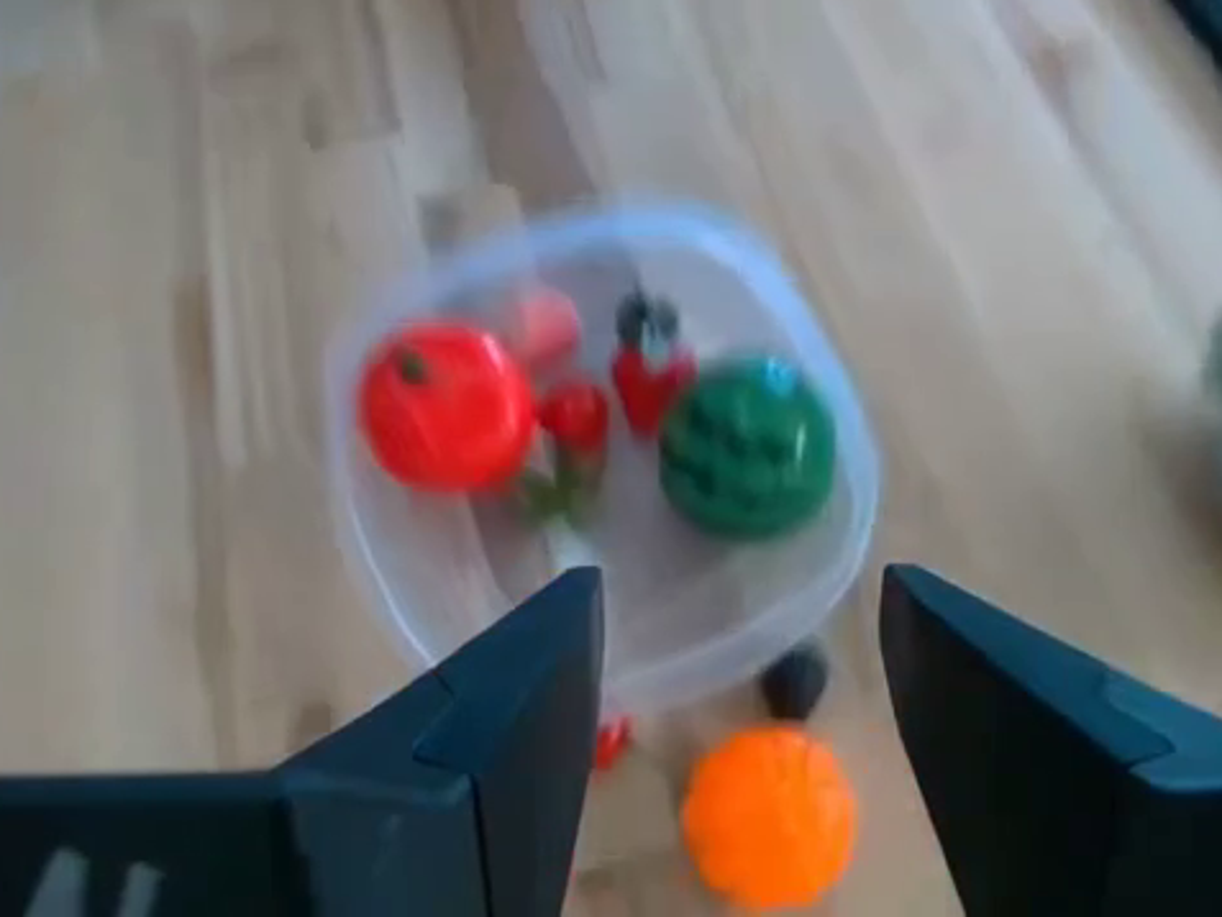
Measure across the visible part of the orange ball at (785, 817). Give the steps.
True size ≈ 5.3 cm
Edges: (682, 817), (856, 817)
Size in pixels = 856 − 682 = 174 px
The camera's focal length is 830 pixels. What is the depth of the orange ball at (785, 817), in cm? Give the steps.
Depth = focal length × true size / size in pixels = 830 × 5.3 / 174 = 25.3 cm
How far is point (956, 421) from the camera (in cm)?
34.3
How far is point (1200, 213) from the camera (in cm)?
39.5
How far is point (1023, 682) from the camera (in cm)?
7.2
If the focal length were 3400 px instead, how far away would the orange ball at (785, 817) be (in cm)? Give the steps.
Depth = focal length × true size / size in pixels = 3400 × 5.3 / 174 = 103.6 cm
